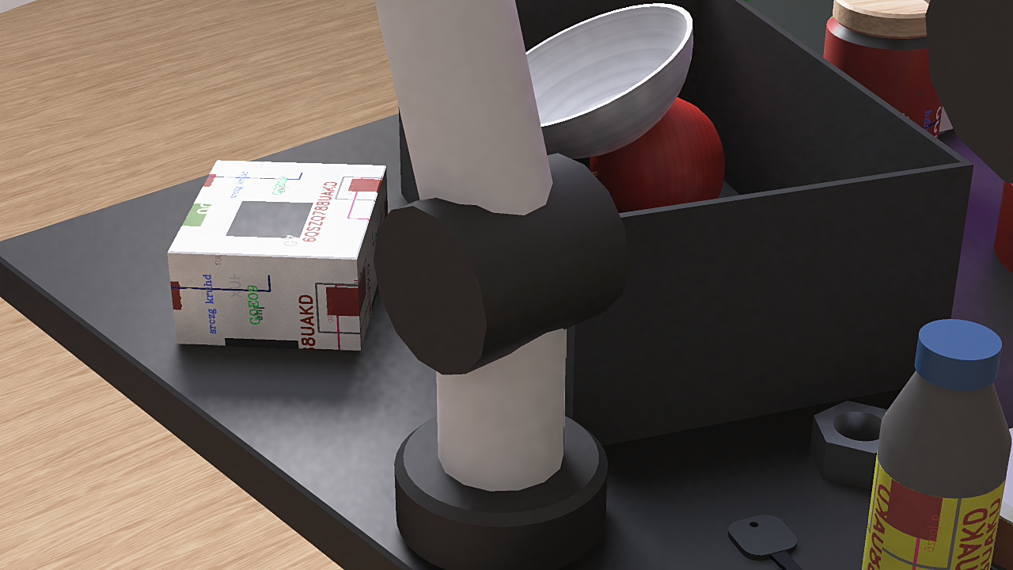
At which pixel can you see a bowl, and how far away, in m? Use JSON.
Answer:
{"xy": [605, 72], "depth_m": 0.972}

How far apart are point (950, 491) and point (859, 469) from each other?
140 millimetres

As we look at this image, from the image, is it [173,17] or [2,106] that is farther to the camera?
[173,17]

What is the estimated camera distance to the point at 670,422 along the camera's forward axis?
802mm

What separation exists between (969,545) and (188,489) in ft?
5.559

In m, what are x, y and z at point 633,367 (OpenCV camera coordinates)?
(0.059, 0.039, 0.780)

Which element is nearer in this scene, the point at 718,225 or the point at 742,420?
the point at 718,225

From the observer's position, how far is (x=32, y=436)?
2.321 meters

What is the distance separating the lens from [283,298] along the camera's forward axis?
859mm

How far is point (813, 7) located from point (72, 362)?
1.492 metres

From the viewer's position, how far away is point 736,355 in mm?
797

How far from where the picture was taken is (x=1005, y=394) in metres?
0.836

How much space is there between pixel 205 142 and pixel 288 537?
4.195 ft

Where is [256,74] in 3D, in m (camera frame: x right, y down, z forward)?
(-0.528, -0.444, 3.528)

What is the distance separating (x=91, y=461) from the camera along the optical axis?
7.440ft

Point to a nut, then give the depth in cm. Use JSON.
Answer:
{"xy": [847, 442], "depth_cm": 76.2}

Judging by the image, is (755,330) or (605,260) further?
(755,330)

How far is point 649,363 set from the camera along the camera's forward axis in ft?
2.565

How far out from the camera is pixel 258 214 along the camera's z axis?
88.8 centimetres
